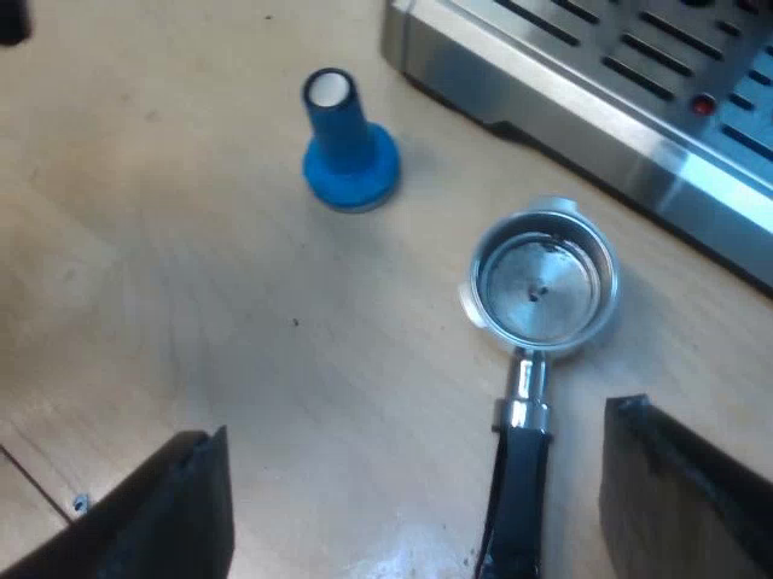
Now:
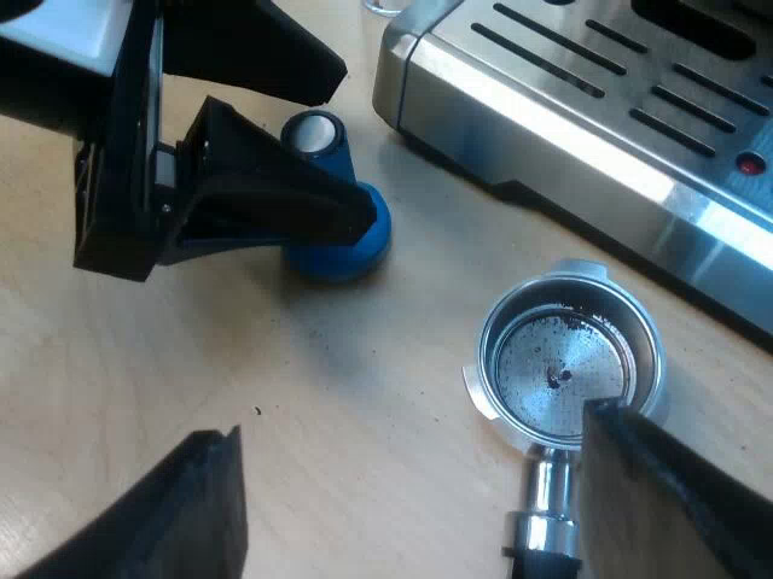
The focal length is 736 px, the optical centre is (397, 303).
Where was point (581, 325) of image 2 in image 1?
[556, 249]
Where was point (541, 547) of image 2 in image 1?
[521, 424]
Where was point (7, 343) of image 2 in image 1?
[84, 269]
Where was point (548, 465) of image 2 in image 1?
[529, 362]
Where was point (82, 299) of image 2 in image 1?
[142, 231]
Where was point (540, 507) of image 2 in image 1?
[521, 394]
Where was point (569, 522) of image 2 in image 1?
[543, 406]
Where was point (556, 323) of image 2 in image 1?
[535, 248]
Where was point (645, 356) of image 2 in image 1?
[605, 275]
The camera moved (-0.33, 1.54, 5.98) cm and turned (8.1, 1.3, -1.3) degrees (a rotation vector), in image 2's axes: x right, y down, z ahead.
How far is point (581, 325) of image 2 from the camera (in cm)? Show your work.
Same point in image 1: (556, 249)
Lens distortion: small
With the camera's turn undone = (556, 249) rotated by (-8.1, -1.3, 1.3) degrees = (539, 357)
Disparity in x = 539 - 581 = -42 px
Pixels from centre = 539 - 397 = 142 px
Depth = (focal length * move right - pixels from centre * move ahead) / disparity = (736 * (-0.33) - 142 * 5.98) / (-42) = (-242.88 - 849.16) / (-42) = -1092.04 / (-42) = 26.0 cm
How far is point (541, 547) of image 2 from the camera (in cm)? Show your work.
Same point in image 1: (521, 424)
Lens distortion: small
With the camera's turn undone = (521, 424) rotated by (-8.1, -1.3, 1.3) degrees = (504, 536)
Disparity in x = 504 - 541 = -37 px
Pixels from centre = 504 - 397 = 107 px
Depth = (focal length * move right - pixels from centre * move ahead) / disparity = (736 * (-0.33) - 107 * 5.98) / (-37) = (-242.88 - 639.86) / (-37) = -882.74 / (-37) = 23.9 cm
